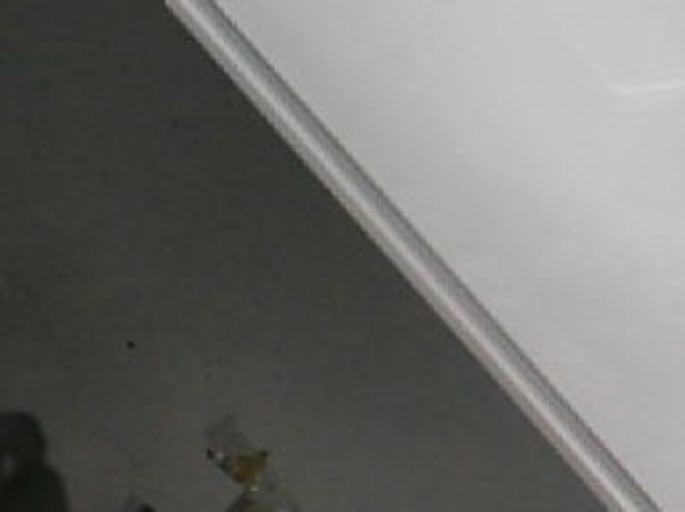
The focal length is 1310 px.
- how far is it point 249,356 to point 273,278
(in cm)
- approx 6.8 cm
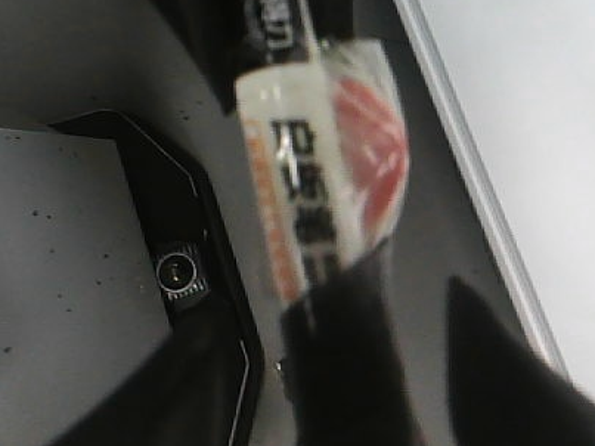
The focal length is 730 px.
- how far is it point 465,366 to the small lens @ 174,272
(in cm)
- approx 84.1 cm
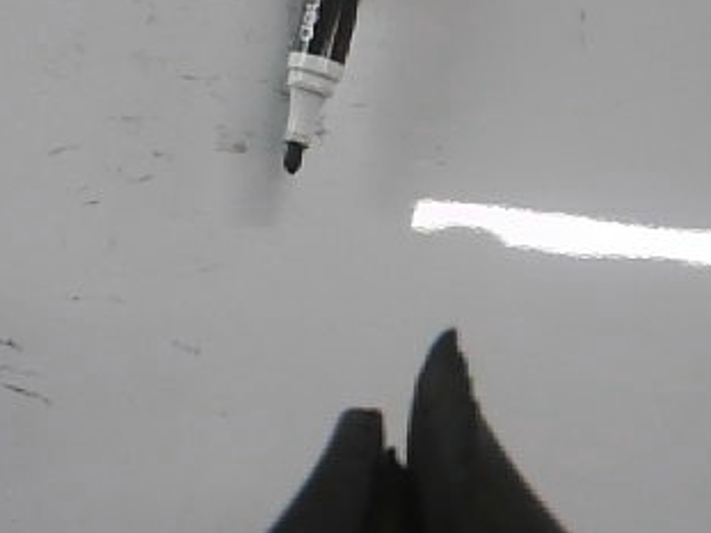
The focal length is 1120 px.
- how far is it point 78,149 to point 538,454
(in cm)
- approx 15.5 cm
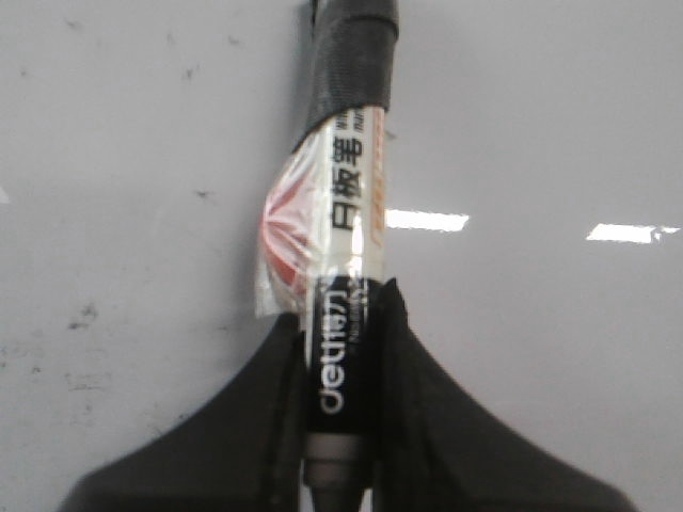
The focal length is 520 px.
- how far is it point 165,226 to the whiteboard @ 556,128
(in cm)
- approx 11.6 cm
